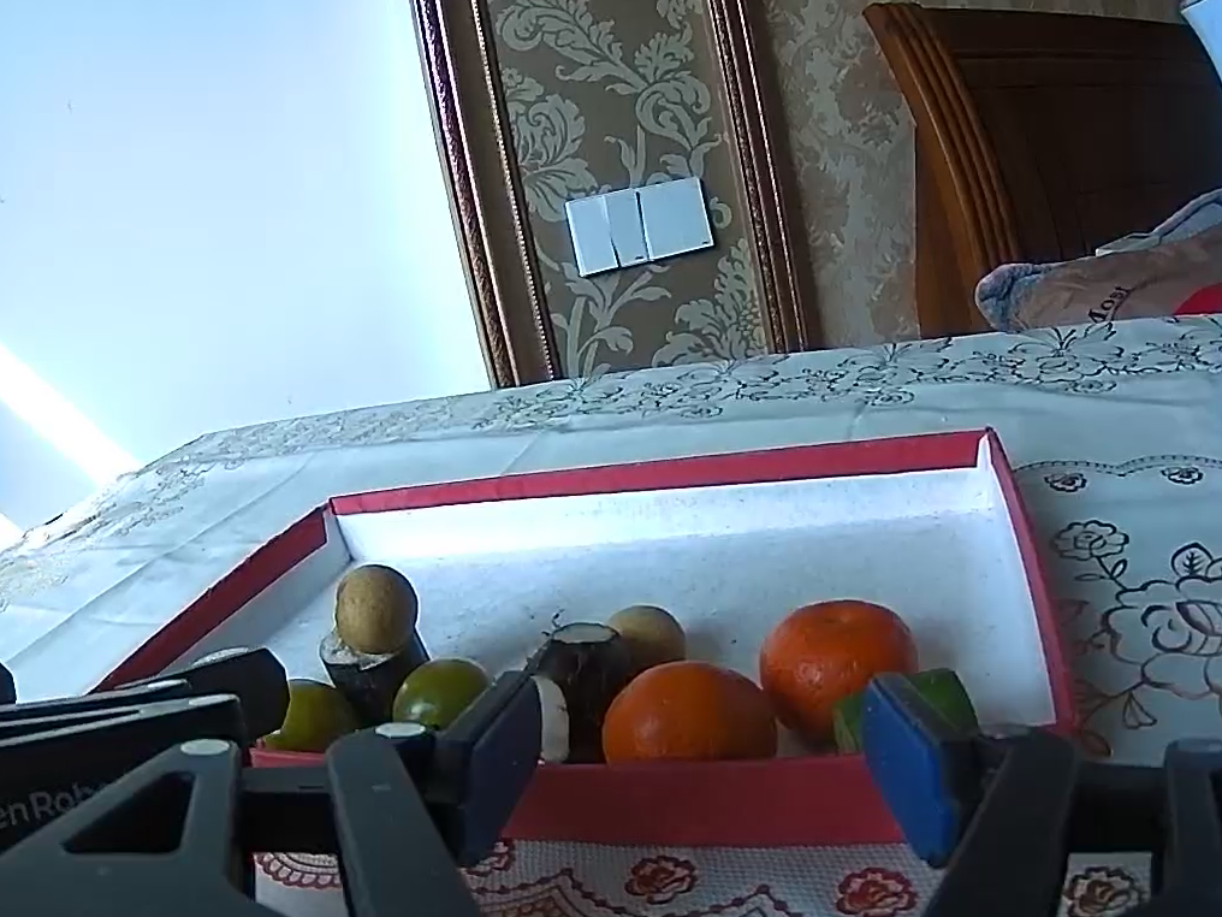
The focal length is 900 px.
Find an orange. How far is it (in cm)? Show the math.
Position in the image: (683, 710)
Endpoints: (607, 713), (772, 708)
Apparent size = √((772 - 607)² + (713 - 708)²) = 165 px
Real size ≈ 4.0 cm
Depth = focal length × real size / apparent size = 900 × 4.0 / 165 = 21.8 cm
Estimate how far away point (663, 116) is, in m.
1.025
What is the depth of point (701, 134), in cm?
105.2
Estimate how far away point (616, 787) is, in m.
0.205
